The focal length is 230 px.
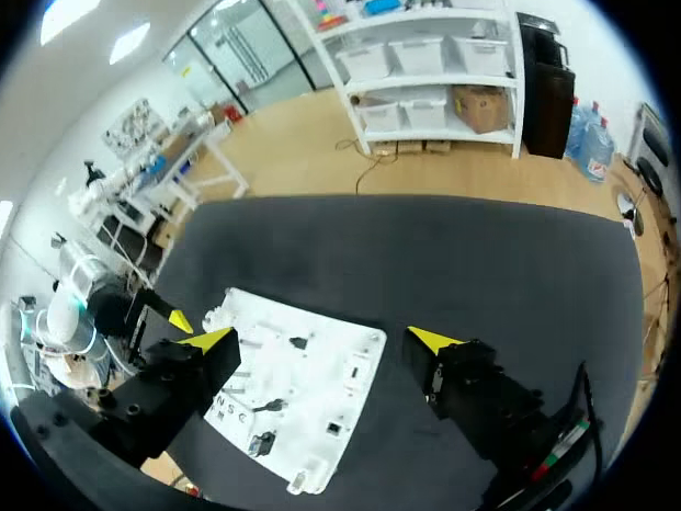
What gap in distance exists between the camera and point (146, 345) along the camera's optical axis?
0.44m

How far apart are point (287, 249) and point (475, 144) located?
1.54 m

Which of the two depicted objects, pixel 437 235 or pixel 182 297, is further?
pixel 182 297

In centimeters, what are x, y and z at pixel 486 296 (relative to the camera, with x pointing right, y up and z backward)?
(18.1, -5.1, -24.4)

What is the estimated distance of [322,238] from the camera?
389mm

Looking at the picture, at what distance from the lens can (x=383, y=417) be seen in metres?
0.22

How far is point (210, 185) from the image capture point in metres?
2.32

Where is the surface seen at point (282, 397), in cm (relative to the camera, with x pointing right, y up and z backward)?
(-7.7, -19.5, -26.8)

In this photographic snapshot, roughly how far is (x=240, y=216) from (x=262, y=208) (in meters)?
0.07

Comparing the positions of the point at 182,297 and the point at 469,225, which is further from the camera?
the point at 182,297

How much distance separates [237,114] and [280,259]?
3863 millimetres

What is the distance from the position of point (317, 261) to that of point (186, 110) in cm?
399.9

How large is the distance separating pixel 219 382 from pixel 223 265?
0.43m

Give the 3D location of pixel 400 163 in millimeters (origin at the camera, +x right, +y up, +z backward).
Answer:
(403, 604, -1420)

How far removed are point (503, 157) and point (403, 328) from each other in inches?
59.09

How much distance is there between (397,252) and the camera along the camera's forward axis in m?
0.32

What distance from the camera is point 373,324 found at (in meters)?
0.29

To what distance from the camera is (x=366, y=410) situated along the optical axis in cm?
23.2

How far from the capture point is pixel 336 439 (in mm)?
217

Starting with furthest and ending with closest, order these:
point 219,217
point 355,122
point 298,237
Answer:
point 355,122
point 219,217
point 298,237

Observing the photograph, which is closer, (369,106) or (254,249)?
(254,249)

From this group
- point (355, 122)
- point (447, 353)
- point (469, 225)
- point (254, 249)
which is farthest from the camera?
point (355, 122)

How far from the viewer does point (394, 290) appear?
0.30 meters
